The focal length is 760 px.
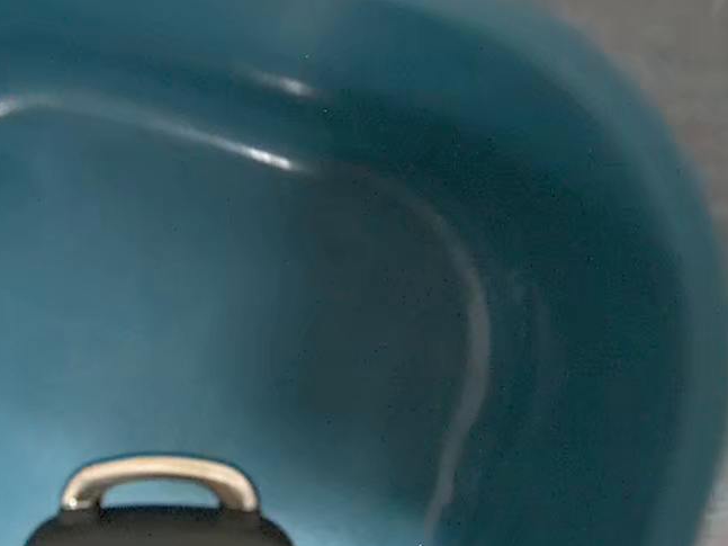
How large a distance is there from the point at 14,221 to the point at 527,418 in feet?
0.39

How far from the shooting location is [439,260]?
0.564ft

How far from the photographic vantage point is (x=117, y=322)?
16.6 cm

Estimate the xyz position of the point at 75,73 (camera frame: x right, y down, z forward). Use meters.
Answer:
(-0.065, -0.042, 0.164)

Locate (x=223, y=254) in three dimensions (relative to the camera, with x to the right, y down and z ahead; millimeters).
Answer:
(-33, -4, 168)

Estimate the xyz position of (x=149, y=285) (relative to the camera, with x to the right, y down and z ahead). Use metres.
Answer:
(-0.050, 0.003, 0.167)

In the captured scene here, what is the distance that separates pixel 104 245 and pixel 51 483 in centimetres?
5.4

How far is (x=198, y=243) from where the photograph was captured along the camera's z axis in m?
0.17

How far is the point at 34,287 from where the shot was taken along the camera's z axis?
0.541 ft

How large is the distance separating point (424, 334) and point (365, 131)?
0.04m

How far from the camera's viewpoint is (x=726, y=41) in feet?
0.58

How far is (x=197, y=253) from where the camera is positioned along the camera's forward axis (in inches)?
6.61

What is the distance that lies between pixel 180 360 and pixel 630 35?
11.2 centimetres

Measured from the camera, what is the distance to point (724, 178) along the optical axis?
177mm

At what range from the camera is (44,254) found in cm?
16.5

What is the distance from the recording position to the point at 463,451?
16.9 centimetres
